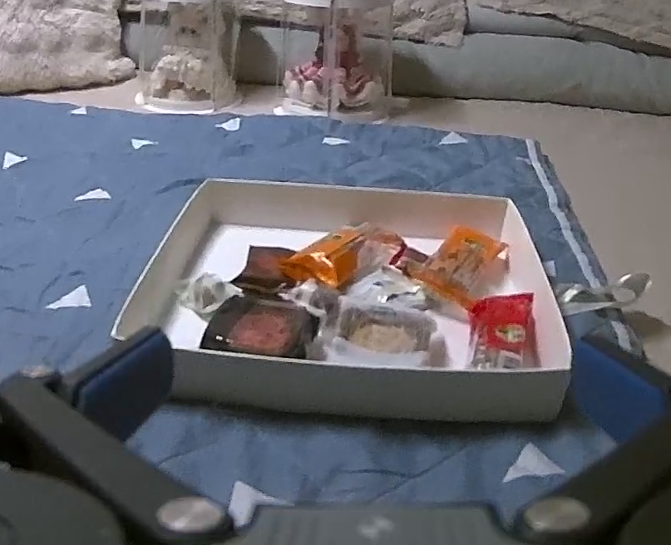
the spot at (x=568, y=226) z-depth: 27 inches.
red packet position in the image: (x=505, y=327)
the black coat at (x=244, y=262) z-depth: No black coat visible.
